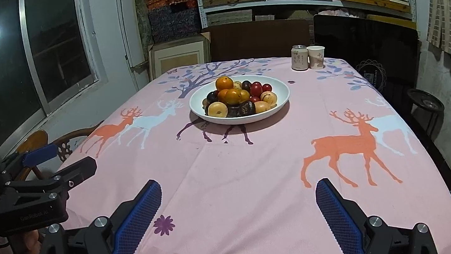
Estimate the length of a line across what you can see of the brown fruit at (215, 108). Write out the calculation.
Actual size ≈ 4.2 cm
Edges: (208, 108), (227, 110)
Size in the image = √((227 - 208)² + (110 - 108)²) = 19 px
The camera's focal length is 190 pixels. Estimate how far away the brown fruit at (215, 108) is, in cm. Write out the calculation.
Distance from the camera = focal length · actual size / size in the image = 190 · 4.2 / 19 = 42.0 cm
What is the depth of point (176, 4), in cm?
158.2
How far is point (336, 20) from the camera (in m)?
1.149
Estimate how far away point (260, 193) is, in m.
0.268
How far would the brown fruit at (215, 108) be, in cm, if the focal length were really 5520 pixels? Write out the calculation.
Distance from the camera = focal length · actual size / size in the image = 5520 · 4.2 / 19 = 1220.2 cm
